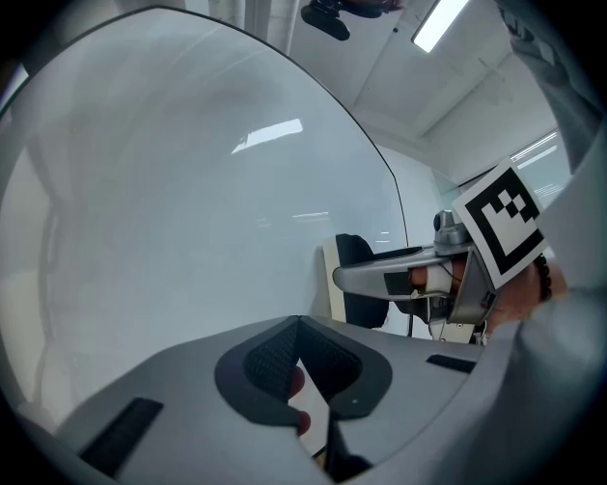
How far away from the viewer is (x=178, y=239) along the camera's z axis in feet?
0.269

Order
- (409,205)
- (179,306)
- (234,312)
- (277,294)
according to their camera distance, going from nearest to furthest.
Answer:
(179,306)
(234,312)
(277,294)
(409,205)

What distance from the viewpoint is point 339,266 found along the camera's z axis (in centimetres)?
15.1

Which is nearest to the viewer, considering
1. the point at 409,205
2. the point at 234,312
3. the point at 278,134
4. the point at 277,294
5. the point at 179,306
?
the point at 179,306

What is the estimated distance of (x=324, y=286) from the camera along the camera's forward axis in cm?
17.6

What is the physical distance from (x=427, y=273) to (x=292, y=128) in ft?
0.781

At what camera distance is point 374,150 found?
1.827 ft

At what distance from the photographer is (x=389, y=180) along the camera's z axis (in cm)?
63.6

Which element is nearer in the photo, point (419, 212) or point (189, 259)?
point (189, 259)

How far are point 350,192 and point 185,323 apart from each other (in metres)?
0.304

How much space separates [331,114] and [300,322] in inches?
17.31

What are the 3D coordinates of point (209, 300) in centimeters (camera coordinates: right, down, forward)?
(-6.8, 4.2, 9.1)

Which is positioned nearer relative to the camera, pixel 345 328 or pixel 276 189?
pixel 345 328

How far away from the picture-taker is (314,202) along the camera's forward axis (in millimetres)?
187

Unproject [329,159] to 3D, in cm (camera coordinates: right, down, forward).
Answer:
(4.6, -14.8, 23.6)

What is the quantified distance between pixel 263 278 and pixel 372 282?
9.2cm

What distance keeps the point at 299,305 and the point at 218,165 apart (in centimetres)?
15.6

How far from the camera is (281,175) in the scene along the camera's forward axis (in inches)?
6.09

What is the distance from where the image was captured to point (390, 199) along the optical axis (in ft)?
1.829

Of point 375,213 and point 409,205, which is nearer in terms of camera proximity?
point 375,213

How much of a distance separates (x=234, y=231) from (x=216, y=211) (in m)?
0.022

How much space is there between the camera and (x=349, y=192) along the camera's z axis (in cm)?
26.9

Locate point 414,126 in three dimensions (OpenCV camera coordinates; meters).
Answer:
(2.137, -2.243, 1.947)
